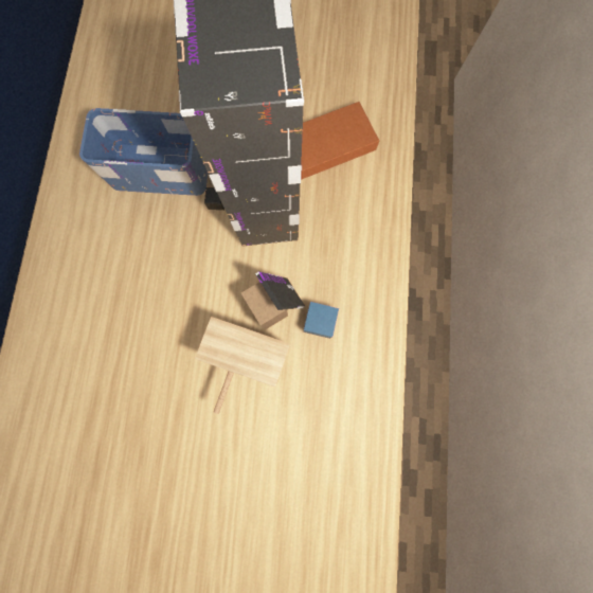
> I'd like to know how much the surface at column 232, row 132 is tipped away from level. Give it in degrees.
90°.
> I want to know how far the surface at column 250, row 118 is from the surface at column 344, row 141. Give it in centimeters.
27.5 cm.
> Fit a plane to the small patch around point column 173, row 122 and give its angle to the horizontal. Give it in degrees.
90°.
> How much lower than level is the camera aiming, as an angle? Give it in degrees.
80°.
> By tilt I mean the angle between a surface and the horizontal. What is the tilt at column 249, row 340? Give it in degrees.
0°.
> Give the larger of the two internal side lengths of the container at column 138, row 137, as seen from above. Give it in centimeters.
12.3 cm.
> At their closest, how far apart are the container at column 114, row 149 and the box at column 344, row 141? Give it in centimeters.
9.5 cm.
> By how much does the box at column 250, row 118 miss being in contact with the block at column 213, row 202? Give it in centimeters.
1.5 cm.
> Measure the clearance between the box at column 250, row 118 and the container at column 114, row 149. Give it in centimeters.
4.2 cm.
